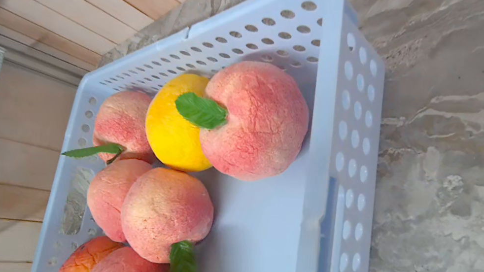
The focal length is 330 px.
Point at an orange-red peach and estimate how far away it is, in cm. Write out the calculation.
Position in the image: (169, 208)
Endpoints: (141, 176), (183, 240)
Apparent span = sqrt((183 - 141)**2 + (240 - 176)**2) = 77 px
Actual span ~ 6.0 cm
Depth = focal length * actual span / apparent span = 330 * 6.0 / 77 = 25.7 cm
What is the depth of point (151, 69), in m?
0.308
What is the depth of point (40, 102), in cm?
60.5
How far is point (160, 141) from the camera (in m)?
0.266
